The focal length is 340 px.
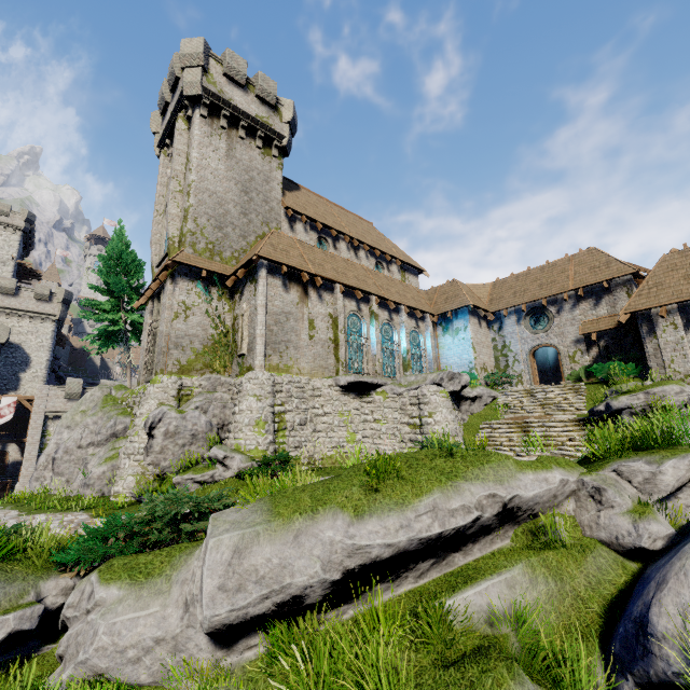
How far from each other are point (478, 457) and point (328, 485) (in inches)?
115

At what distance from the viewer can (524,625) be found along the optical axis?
4922mm

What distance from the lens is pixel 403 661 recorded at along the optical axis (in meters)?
4.56

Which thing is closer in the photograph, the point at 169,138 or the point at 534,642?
the point at 534,642

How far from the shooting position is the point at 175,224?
19094 mm

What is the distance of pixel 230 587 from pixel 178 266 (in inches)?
638

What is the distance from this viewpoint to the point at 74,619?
604cm

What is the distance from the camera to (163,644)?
5.46 m

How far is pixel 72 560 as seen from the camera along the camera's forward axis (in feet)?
21.8

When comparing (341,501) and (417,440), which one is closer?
(341,501)

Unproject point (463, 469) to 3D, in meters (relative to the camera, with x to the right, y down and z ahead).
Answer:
(2.17, 2.29, 6.34)

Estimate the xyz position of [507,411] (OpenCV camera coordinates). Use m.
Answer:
(8.97, 3.66, 19.06)

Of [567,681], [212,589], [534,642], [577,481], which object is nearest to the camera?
[567,681]

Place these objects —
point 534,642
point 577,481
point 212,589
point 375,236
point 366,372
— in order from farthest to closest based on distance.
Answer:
point 375,236
point 366,372
point 577,481
point 212,589
point 534,642

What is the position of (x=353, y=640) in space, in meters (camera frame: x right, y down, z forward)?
(0.11, 4.00, 4.66)

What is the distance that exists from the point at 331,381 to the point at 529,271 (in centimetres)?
1869

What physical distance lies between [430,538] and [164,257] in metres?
20.1

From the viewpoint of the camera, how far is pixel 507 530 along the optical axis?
6.29 meters

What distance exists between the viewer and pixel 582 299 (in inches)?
878

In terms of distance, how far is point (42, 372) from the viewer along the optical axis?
40531 mm

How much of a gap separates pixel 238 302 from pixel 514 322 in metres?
19.2

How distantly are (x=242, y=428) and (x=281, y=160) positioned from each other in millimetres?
19034

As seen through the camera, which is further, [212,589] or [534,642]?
[212,589]
